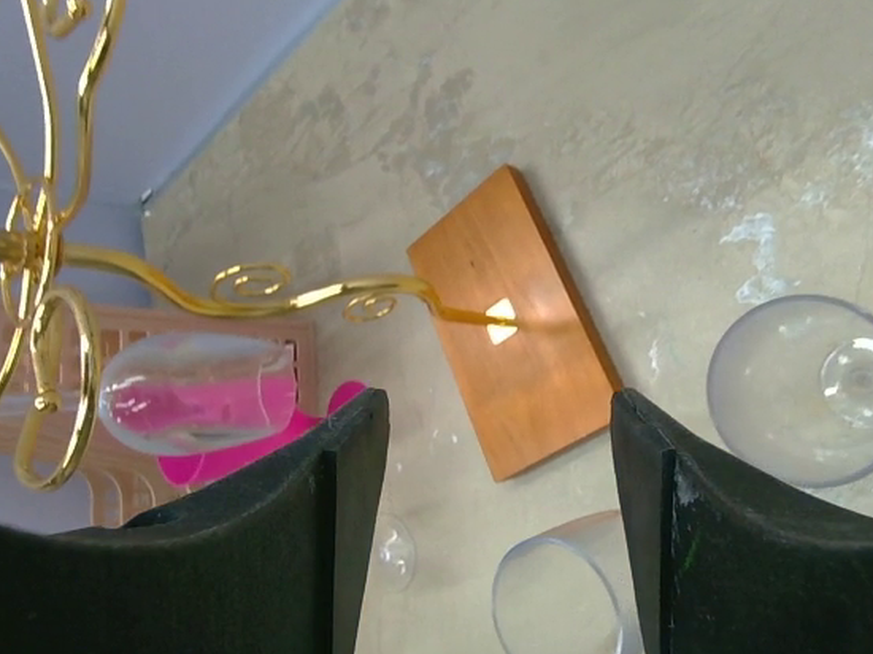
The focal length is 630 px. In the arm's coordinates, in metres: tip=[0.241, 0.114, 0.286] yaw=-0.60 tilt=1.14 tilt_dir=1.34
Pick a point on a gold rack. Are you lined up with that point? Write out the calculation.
Gold rack: at (29, 248)
Going straight down, the gripper lands at: (788, 405)
Offset right in the image ≈ -0.176 m
Offset up in the image ≈ 0.057 m
Image right, in the arm's axes = (cos(yaw), sin(yaw)) = (cos(-0.60), sin(-0.60)) = (0.825, -0.565)
Image up, in the arm's axes = (-sin(yaw), cos(yaw)) = (0.565, 0.825)
Move = offset right × image right + offset up × image up = -0.176 × (0.825, -0.565) + 0.057 × (0.565, 0.825) = (-0.113, 0.146) m
Target = tip + move = (0.241, 0.114) + (-0.113, 0.146) = (0.128, 0.260) m
Distance to move = √((-0.113)² + 0.146²) = 0.185 m
Lined up (within 0.02 m)? 0.185 ≥ 0.02, so no
